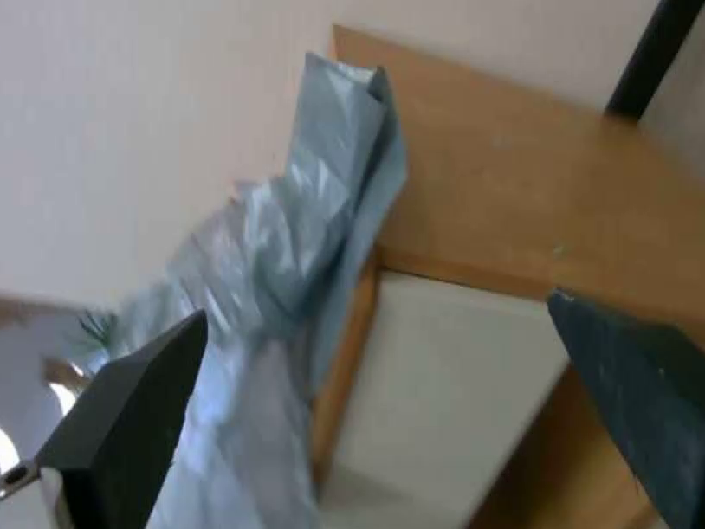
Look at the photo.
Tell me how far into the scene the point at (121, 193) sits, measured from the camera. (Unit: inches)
The camera is 22.7 inches from the point at (121, 193).
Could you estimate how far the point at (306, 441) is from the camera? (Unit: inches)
12.3 inches from the camera.
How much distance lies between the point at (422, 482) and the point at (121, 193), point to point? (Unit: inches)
Around 19.1 inches, point to point.
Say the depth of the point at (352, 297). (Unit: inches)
It's about 10.2 inches away.
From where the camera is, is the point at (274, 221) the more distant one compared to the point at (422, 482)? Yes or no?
no
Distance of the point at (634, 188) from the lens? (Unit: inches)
I'd say 18.4 inches.
